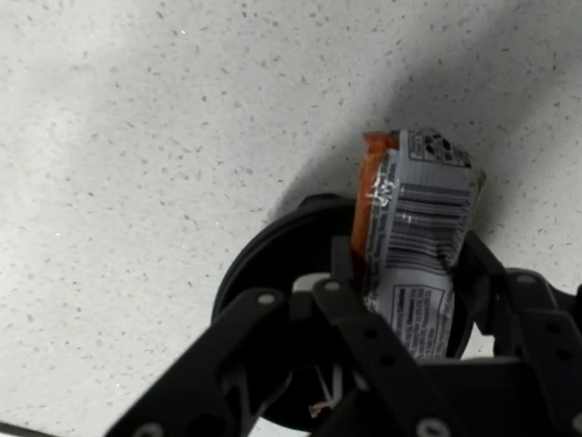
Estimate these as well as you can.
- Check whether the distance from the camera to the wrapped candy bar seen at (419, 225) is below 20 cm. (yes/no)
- yes
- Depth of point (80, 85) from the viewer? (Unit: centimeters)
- 20.8 cm
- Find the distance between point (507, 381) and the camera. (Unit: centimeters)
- 8.7 cm
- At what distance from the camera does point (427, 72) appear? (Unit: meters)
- 0.220 m
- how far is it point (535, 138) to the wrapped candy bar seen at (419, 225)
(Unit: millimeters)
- 143 mm
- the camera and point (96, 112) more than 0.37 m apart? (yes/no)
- no
